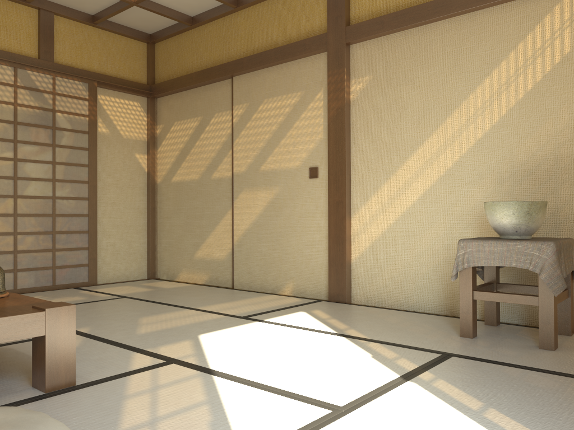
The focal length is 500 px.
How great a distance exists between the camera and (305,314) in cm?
374

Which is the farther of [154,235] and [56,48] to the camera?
[154,235]

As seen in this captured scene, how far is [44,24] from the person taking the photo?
16.8 ft

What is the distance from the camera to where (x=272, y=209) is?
4.88m

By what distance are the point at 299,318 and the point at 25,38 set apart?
13.1ft

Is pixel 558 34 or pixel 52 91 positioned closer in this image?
pixel 558 34

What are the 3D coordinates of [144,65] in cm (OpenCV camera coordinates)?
(-174, -183, 610)

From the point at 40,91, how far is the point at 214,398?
14.0 feet

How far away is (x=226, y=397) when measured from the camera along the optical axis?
2.00 meters

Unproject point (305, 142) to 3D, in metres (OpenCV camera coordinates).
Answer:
(0.17, -0.67, 4.61)

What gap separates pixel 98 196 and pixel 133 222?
1.76 ft

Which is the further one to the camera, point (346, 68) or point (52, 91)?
point (52, 91)

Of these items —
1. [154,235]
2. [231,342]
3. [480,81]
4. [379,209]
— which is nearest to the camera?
[231,342]

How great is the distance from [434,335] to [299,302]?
145cm

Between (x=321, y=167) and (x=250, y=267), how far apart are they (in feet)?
4.32

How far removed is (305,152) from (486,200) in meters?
1.71

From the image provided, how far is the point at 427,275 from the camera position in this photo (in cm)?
383

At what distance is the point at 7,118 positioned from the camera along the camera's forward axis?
480 cm

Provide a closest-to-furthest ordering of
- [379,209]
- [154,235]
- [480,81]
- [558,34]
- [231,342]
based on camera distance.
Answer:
[231,342] → [558,34] → [480,81] → [379,209] → [154,235]

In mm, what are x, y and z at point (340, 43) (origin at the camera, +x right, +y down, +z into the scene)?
(460, -1471, 4269)

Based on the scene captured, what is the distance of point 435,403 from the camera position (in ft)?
6.30

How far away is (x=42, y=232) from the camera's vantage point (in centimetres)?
504

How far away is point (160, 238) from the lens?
610cm
